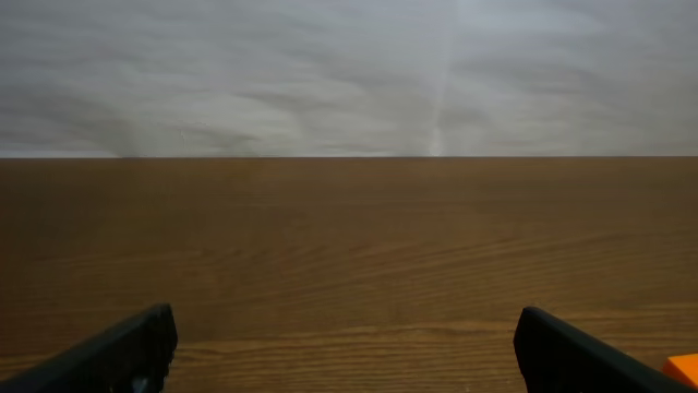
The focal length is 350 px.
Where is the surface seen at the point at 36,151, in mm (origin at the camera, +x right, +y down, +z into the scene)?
(-510, -78, 587)

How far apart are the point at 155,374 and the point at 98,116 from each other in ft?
2.038

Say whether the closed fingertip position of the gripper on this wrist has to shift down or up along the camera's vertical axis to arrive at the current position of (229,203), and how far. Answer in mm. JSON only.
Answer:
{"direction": "up", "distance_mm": 27}

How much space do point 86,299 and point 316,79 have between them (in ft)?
1.428

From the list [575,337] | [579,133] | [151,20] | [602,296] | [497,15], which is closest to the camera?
[575,337]

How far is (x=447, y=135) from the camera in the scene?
2.168 ft

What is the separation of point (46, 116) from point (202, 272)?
1.423ft

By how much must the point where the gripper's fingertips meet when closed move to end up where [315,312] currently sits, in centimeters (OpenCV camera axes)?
(-2.4, 7.3, 23.6)

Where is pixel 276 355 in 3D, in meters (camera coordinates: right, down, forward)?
(-0.053, 0.130, 0.291)

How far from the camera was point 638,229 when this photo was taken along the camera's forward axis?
483 mm

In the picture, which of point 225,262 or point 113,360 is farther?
point 225,262

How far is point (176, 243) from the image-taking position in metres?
0.411

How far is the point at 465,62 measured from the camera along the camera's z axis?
595 mm

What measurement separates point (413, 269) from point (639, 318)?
8.64 inches

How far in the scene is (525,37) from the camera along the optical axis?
58.5 centimetres

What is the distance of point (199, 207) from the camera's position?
1.576ft

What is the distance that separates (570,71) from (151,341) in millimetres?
749

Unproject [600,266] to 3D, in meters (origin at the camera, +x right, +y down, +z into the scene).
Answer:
(0.302, 0.081, 0.409)

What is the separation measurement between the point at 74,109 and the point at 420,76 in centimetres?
56.8

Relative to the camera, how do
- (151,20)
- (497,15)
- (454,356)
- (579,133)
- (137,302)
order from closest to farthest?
1. (454,356)
2. (137,302)
3. (151,20)
4. (497,15)
5. (579,133)

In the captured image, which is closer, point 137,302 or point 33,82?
point 137,302

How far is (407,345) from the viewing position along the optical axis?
30.4 cm

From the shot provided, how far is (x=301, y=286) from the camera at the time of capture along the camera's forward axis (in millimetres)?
361

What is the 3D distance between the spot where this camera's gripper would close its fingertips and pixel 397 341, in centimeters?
23.4

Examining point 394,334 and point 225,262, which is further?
point 225,262

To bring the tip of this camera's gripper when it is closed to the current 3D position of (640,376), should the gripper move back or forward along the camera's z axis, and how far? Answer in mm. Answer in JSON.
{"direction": "back", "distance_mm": 35}

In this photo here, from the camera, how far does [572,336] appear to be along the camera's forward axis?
0.244 feet
